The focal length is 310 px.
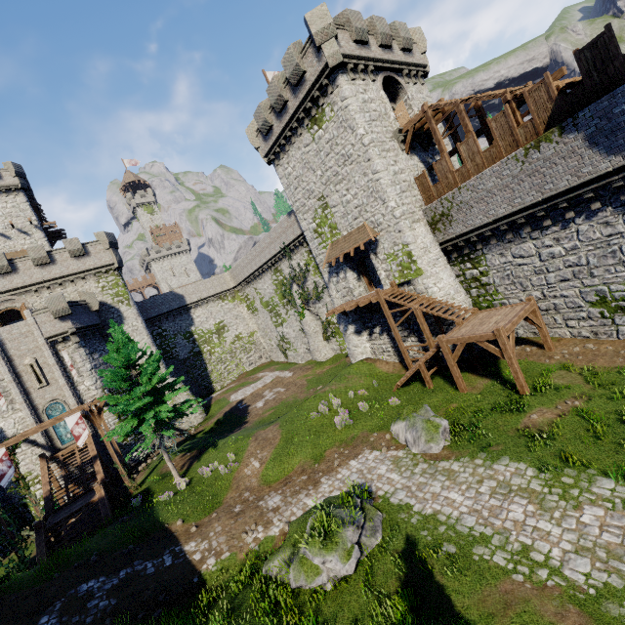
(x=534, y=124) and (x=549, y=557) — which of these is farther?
(x=534, y=124)

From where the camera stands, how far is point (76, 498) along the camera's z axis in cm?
2045

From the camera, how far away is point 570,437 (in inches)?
433

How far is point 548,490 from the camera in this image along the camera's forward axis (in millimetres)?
9422

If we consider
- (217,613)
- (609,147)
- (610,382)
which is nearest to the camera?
(217,613)

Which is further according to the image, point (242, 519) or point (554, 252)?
point (554, 252)

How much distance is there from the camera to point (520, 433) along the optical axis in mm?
12195

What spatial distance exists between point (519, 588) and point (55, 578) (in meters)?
16.7

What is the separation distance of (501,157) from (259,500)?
2106 cm

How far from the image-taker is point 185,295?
4531 centimetres

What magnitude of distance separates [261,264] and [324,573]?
3484cm

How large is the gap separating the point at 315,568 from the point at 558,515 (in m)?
7.14

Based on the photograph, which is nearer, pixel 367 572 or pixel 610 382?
pixel 367 572

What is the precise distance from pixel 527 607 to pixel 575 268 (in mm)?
14169

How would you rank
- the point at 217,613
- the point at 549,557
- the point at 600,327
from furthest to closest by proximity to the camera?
1. the point at 600,327
2. the point at 217,613
3. the point at 549,557

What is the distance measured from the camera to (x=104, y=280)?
33.7 metres

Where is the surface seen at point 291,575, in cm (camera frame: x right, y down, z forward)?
(-67, 841, 998)

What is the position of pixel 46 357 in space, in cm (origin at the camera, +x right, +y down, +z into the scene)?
(-2324, 397, 2730)

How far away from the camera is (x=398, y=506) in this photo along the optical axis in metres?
11.4

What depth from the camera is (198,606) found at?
10453 mm

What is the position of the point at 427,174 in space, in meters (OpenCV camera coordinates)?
(8.20, -9.88, 22.34)

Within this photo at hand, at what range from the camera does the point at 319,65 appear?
64.3 feet

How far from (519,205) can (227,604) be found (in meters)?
20.4
